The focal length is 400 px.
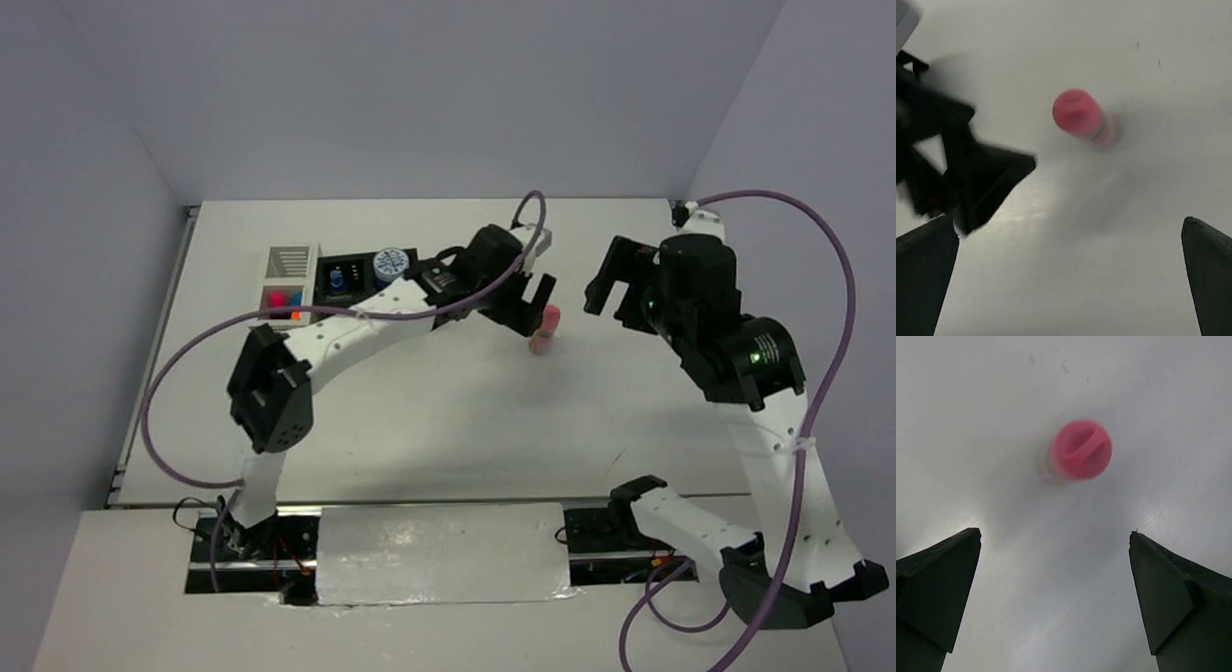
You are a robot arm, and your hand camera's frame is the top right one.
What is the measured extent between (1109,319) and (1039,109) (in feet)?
0.892

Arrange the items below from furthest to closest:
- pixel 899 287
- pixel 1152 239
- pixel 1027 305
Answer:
pixel 1027 305
pixel 1152 239
pixel 899 287

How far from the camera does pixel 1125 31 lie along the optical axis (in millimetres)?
489

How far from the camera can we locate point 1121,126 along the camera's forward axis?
1.561 feet

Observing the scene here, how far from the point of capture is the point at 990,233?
51.4 cm

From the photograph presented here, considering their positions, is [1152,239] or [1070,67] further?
[1070,67]

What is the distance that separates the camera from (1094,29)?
502 millimetres

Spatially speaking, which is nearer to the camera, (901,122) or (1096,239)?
(901,122)

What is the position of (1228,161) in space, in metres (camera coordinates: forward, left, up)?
(0.434, -0.185, 0.008)

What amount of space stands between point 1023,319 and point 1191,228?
15.73 inches

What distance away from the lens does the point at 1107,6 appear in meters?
0.501

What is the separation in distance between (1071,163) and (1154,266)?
0.157 m

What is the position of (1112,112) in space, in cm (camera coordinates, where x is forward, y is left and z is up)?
(48.2, -5.9, 6.7)

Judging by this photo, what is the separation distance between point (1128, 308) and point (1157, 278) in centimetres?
4.9

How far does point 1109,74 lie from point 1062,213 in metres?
0.182

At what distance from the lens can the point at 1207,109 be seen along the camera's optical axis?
0.447 metres

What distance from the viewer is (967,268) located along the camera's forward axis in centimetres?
51.9

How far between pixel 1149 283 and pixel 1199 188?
122 mm

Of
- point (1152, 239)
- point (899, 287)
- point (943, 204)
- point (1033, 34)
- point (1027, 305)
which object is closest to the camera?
point (899, 287)

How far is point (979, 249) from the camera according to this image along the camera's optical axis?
516 mm

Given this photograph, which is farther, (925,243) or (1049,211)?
(1049,211)

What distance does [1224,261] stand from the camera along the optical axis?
102 millimetres

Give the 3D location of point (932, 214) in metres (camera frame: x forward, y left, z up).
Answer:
(0.275, 0.090, -0.033)
